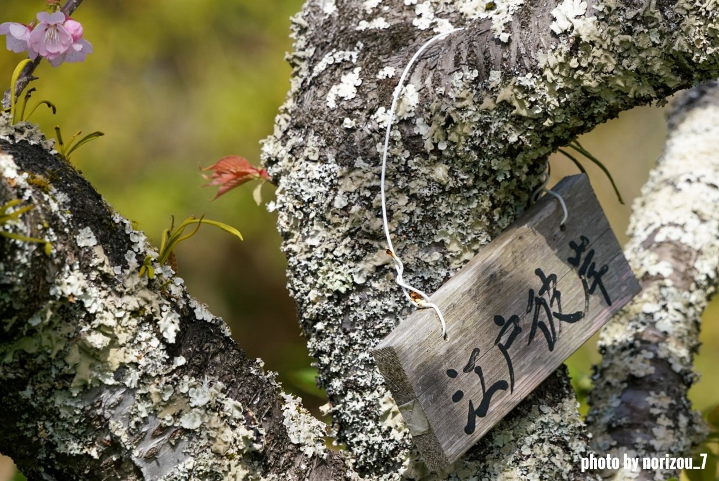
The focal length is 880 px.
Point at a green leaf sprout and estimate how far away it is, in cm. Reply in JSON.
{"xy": [178, 238], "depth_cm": 42.4}
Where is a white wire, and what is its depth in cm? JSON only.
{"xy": [384, 200], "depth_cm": 47.0}
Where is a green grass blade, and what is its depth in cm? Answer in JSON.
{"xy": [600, 165], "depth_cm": 53.6}
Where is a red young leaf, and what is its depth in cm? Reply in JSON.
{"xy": [233, 173], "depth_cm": 55.2}
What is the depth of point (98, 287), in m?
0.389
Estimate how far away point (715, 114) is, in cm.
73.5
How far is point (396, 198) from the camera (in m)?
0.477
